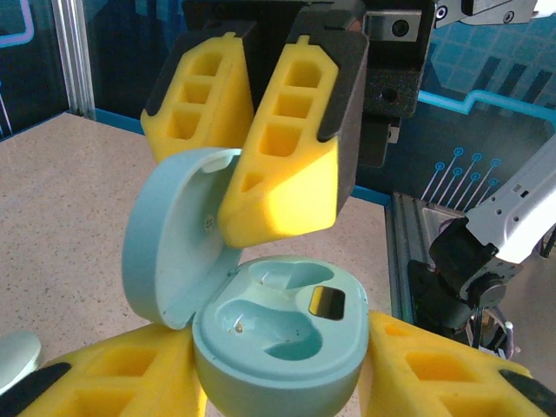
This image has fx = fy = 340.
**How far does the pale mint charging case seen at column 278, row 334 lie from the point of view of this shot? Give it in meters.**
0.07 meters

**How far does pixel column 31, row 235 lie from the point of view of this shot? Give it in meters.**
0.44 meters

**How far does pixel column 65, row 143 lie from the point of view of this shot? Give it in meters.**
0.63 meters

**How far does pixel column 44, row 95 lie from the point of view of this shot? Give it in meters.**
0.68 meters

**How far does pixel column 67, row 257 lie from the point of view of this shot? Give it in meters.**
0.43 meters

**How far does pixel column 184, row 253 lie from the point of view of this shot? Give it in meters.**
0.08 meters

